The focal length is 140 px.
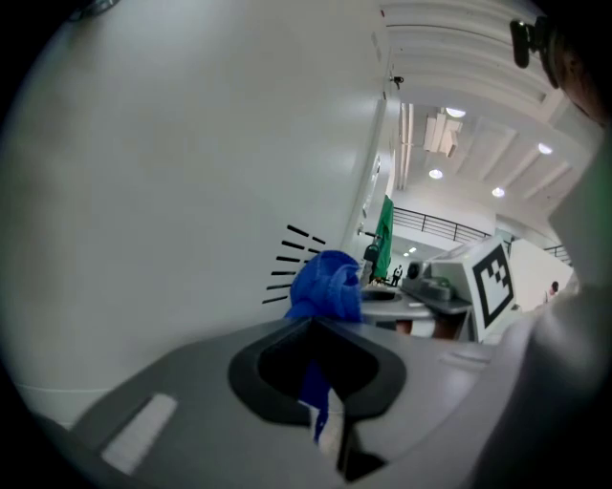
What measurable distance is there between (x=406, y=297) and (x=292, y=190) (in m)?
0.137

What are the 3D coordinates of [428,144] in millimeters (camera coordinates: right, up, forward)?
(3637, 3029, 3060)

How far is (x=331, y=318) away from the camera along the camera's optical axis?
0.091 meters

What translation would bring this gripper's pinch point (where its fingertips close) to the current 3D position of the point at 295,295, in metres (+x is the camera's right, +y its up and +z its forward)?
(-0.019, 0.012, 0.004)

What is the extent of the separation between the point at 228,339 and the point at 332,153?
0.152 meters

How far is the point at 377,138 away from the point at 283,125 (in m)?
0.219

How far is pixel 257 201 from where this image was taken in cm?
7.0

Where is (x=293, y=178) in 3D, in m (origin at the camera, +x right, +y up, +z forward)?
(-0.010, 0.042, 0.085)

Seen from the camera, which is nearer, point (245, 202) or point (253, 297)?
point (245, 202)

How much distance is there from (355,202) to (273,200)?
0.481 ft

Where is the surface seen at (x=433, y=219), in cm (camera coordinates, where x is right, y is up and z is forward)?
(489.4, 99.6, 455.7)

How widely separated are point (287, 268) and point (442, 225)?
22.160 ft

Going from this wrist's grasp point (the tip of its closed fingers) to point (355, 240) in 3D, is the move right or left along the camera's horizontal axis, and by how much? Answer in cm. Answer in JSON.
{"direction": "right", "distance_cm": 6.5}

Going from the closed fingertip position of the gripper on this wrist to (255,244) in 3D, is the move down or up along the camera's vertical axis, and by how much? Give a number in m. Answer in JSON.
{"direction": "up", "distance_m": 0.054}

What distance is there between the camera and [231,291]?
72 mm

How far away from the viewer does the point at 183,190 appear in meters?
0.041

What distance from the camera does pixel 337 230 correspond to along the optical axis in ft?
0.547

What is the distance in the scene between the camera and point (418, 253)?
5528 millimetres

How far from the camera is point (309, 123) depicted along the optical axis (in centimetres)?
8.0

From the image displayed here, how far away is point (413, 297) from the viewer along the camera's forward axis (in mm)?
113

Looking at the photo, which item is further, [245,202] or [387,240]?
[387,240]

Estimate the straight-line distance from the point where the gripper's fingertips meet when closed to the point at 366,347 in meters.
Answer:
0.056

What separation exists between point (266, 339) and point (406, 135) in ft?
17.228

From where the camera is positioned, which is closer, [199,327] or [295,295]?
[199,327]

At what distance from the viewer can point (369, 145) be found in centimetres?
18.9

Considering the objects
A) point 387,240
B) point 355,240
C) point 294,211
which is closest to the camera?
point 294,211

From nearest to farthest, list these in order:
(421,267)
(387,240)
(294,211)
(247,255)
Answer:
(247,255)
(294,211)
(421,267)
(387,240)
